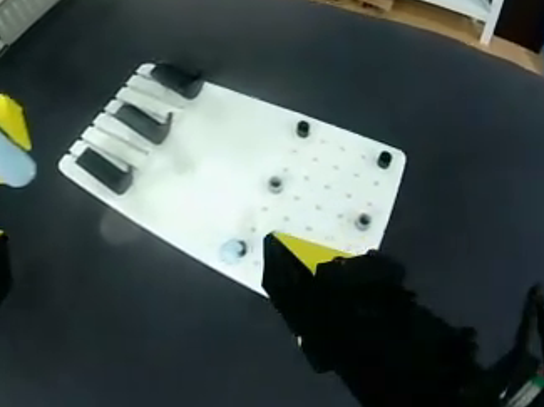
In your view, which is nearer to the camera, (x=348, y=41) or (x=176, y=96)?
(x=176, y=96)

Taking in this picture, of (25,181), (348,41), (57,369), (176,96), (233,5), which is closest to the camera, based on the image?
(25,181)

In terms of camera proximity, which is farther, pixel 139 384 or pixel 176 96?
pixel 176 96

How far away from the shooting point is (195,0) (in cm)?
41.7

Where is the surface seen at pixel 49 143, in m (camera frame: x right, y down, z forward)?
(-0.238, -0.059, 0.324)

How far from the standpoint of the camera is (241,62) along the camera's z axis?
364mm

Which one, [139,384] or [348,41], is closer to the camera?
[139,384]

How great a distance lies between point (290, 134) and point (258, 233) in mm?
95

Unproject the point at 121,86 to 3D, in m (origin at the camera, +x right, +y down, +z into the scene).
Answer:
(-0.167, -0.130, 0.355)

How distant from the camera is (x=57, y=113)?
13.40 inches

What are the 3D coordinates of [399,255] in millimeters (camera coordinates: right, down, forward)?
(107, 47, 279)

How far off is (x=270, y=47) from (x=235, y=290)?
262mm

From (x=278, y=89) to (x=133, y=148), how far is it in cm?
15.7

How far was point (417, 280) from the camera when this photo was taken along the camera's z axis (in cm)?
27.0

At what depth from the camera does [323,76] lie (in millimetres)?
352

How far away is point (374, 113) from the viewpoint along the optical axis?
332 millimetres

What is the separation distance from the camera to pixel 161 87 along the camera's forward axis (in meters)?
0.343

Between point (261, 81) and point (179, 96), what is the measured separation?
87mm

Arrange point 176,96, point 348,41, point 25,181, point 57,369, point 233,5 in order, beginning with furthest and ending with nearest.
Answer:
point 233,5, point 348,41, point 176,96, point 57,369, point 25,181

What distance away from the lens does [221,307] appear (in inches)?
10.45

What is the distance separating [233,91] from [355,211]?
173mm

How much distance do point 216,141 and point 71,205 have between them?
15.1 cm

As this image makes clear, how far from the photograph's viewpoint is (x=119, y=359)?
0.245m
